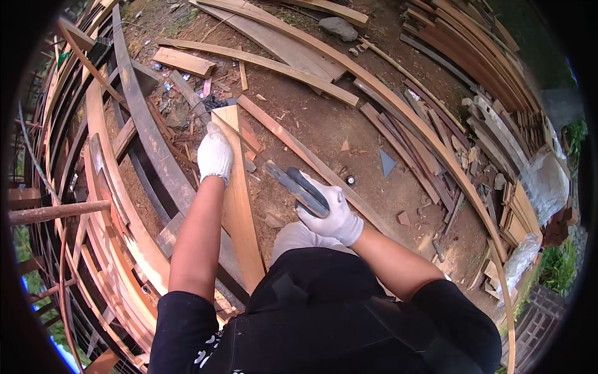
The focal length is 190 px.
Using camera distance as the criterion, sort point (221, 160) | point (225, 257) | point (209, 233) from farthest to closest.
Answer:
1. point (225, 257)
2. point (221, 160)
3. point (209, 233)

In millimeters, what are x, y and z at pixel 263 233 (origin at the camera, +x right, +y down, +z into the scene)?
(-278, 354, 1330)

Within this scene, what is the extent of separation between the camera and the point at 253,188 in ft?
4.273

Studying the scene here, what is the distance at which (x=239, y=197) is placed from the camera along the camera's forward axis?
17.38 inches

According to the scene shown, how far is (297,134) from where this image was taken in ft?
4.246

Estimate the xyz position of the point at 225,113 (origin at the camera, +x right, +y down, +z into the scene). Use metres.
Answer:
(-0.179, -0.166, 0.406)

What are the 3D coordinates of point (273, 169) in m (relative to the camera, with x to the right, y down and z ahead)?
(-0.048, -0.025, 0.331)

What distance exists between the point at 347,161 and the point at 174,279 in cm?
124.1

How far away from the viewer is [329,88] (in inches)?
46.48

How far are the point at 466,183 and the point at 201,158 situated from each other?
1770 mm

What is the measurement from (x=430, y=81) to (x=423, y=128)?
654 millimetres

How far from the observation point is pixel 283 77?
1309 millimetres

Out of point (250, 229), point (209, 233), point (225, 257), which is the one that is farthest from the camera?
point (225, 257)

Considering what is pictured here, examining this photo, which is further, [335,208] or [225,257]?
[225,257]

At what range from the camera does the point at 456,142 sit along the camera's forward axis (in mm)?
1295

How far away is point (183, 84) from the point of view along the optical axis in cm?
127.1

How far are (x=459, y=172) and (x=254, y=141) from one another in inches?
64.54

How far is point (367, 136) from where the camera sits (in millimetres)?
1286

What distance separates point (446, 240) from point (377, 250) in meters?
1.610

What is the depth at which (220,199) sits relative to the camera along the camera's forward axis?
360 mm

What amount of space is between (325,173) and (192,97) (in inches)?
48.41

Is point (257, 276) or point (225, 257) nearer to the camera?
point (257, 276)

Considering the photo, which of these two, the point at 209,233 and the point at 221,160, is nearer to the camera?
the point at 209,233
